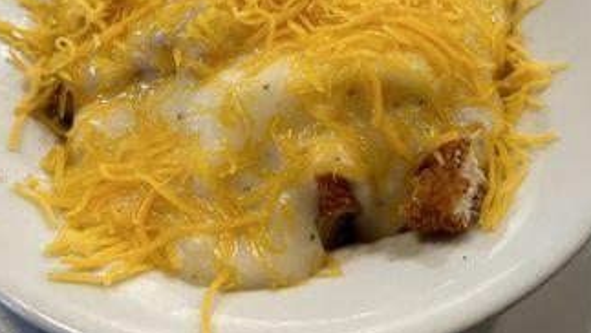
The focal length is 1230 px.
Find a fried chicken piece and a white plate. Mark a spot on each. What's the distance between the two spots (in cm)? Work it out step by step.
Fried chicken piece: at (445, 191), depth ≈ 33.3 cm
White plate: at (306, 313), depth ≈ 31.3 cm
Gap across the image ≈ 4.7 cm
Depth gap = 33.3 - 31.3 = 2.0 cm
Straight-line distance = √(gap across the image² + depth gap²) = √(4.7² + 2.0²) = 5.1 cm
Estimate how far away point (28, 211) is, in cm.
34.0
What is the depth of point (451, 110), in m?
0.353
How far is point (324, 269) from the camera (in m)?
0.334
